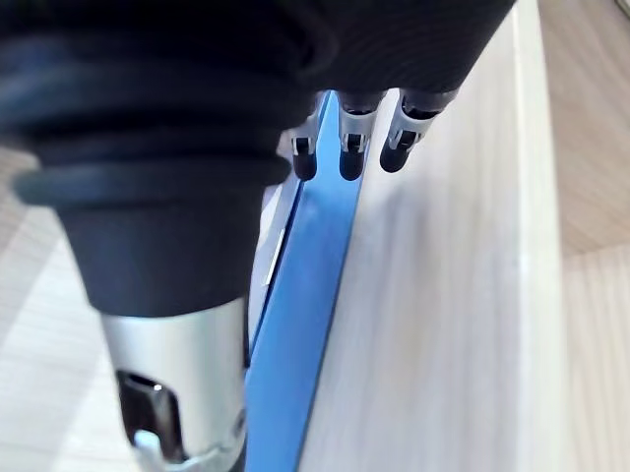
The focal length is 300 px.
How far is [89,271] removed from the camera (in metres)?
0.063

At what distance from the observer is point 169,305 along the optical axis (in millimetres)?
64

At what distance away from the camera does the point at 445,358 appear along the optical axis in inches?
4.11

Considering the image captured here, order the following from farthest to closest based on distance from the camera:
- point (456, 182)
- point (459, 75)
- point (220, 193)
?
1. point (456, 182)
2. point (459, 75)
3. point (220, 193)

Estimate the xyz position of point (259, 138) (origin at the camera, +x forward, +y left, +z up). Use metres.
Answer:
(0.057, 0.009, 0.021)

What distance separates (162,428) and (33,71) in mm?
76

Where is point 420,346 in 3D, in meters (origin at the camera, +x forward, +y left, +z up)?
(0.118, -0.045, -0.039)

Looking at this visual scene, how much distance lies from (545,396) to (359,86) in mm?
111

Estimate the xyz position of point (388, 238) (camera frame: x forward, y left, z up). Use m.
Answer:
(0.168, -0.046, 0.005)

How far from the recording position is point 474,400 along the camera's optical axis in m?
0.091

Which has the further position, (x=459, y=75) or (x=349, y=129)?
(x=349, y=129)

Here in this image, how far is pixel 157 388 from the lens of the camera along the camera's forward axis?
0.069 metres

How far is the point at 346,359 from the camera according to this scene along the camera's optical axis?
18.2 centimetres

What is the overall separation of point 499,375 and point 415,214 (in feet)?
0.257

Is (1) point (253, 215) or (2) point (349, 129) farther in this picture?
(2) point (349, 129)

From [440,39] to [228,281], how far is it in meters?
0.073

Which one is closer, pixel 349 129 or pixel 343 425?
pixel 349 129

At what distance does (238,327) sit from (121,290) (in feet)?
0.093

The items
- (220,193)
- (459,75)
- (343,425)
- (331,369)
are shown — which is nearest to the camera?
(220,193)

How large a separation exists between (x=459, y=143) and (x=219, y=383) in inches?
5.10

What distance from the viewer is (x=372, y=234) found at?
0.187m

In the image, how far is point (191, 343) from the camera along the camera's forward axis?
0.067 meters

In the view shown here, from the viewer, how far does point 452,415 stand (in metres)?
0.096
